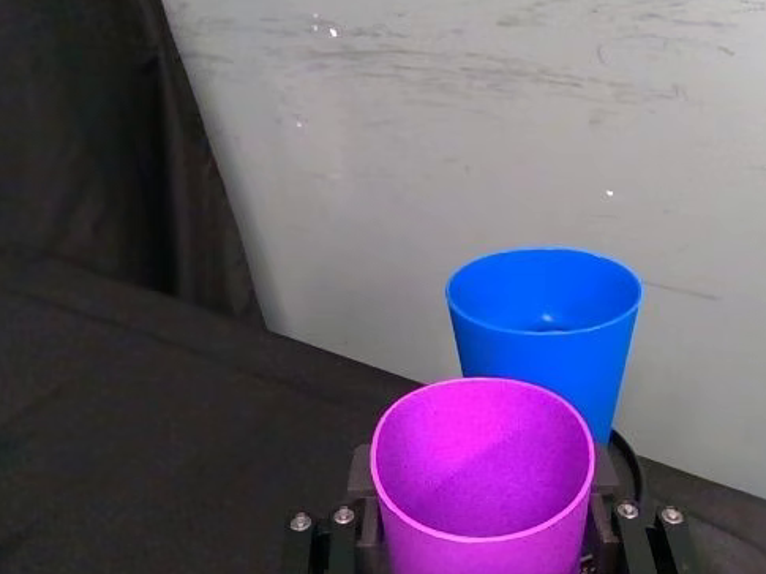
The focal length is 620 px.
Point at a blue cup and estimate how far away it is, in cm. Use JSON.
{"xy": [542, 317], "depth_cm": 23.2}
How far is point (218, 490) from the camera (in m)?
0.371
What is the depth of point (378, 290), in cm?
84.8
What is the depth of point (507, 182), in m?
0.647
